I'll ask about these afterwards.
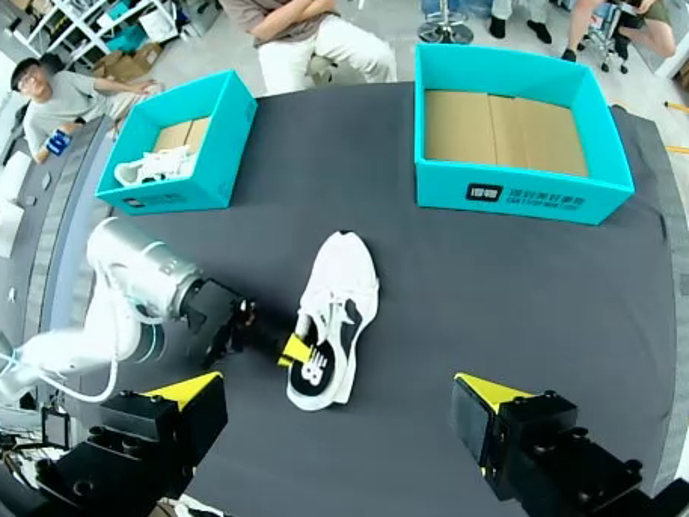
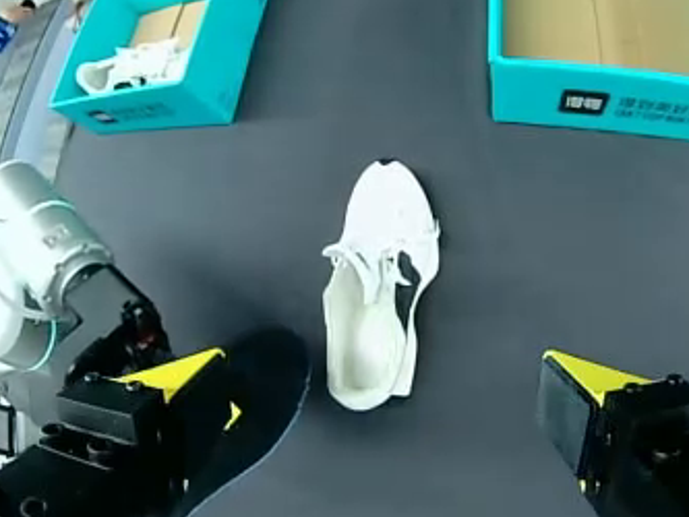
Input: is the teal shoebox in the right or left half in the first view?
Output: right
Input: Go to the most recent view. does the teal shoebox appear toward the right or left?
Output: right
